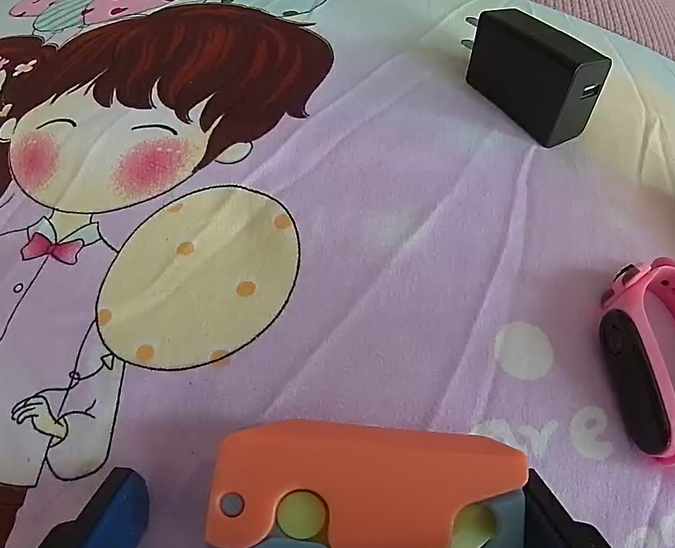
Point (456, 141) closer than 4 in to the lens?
no
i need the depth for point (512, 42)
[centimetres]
I'd say 16.6 cm.
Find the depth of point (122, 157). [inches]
It's 6.4 in away.
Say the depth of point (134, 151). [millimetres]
Maybe 163 mm.
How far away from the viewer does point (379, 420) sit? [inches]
The depth is 4.7 in.
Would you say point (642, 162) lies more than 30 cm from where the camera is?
no
